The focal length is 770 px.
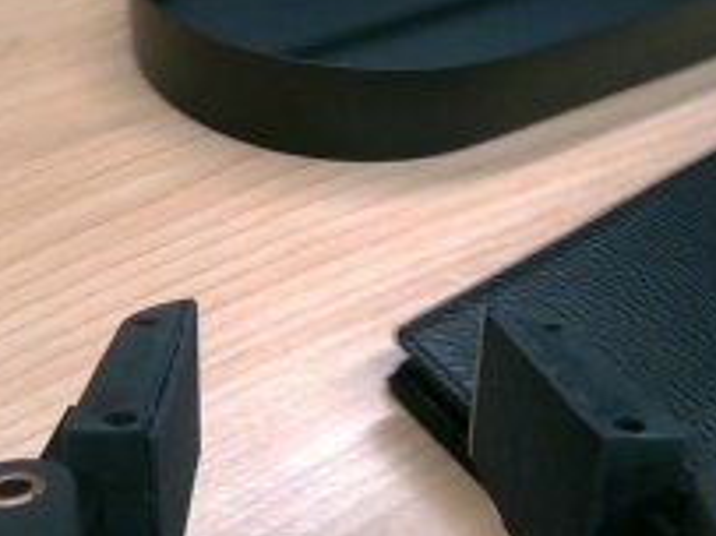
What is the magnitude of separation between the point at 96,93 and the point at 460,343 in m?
0.15

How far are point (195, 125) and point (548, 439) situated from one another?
180 millimetres

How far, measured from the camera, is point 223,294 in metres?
0.19

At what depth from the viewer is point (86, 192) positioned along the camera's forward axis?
0.21 metres

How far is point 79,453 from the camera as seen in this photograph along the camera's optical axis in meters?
0.07

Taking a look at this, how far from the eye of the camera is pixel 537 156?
24.6 centimetres

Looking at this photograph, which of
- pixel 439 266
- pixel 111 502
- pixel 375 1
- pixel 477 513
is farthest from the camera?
pixel 375 1

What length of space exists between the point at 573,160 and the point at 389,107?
6.4cm

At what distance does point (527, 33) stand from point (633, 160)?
7.7cm

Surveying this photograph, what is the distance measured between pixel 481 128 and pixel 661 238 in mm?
62

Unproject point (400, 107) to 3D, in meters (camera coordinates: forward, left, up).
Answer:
(0.221, -0.011, 0.045)

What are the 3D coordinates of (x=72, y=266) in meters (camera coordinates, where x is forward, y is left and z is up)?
(0.187, 0.072, 0.001)

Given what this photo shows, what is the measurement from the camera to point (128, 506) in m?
0.07

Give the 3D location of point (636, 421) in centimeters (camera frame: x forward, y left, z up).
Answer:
(7.6, -2.6, -1.5)

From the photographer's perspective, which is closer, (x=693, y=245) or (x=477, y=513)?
(x=477, y=513)

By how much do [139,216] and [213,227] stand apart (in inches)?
0.81

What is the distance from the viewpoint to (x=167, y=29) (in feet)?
0.73

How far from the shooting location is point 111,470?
0.230 feet

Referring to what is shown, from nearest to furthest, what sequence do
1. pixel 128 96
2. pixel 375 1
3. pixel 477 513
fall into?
pixel 477 513, pixel 128 96, pixel 375 1

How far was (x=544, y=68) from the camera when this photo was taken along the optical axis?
0.24 metres

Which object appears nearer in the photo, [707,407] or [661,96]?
[707,407]

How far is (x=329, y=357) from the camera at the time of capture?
17.7 cm

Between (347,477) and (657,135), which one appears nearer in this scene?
(347,477)
